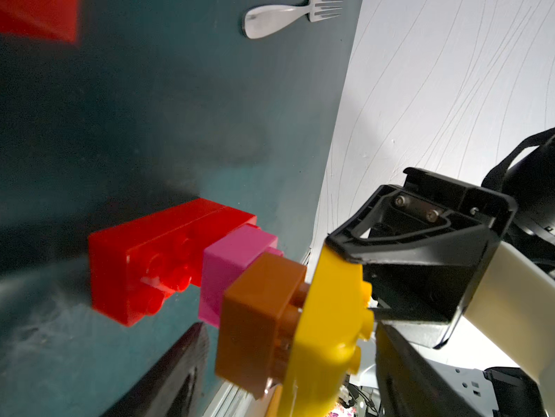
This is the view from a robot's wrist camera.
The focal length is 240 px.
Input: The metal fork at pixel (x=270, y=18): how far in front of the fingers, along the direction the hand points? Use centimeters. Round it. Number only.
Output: 14
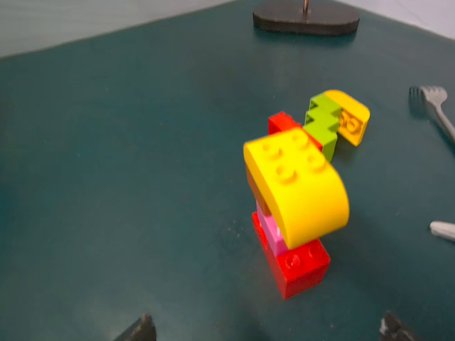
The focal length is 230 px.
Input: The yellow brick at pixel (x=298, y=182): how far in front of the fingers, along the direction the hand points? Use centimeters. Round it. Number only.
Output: 4
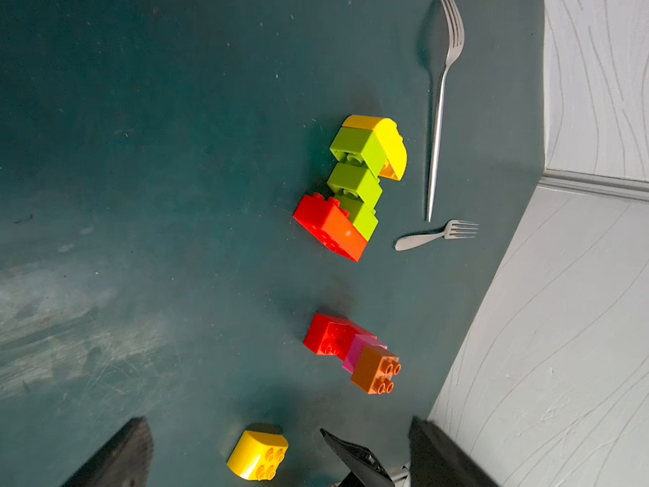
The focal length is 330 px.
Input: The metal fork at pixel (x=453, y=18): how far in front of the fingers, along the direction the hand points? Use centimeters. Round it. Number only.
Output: 30
